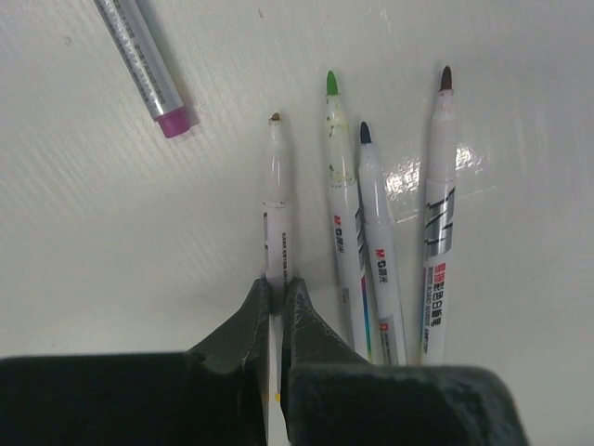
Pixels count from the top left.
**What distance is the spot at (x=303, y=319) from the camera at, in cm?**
10.1 centimeters

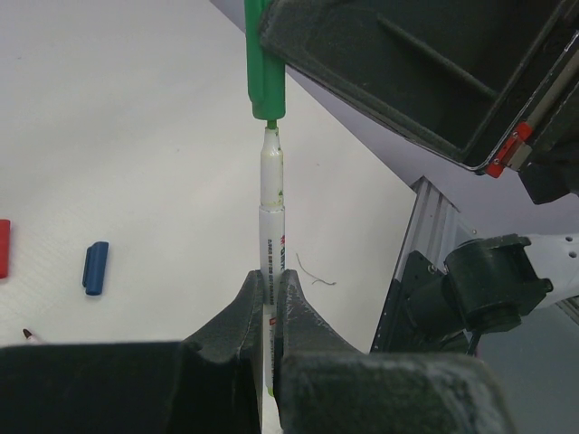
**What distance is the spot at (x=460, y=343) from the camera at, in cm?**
45.8 centimeters

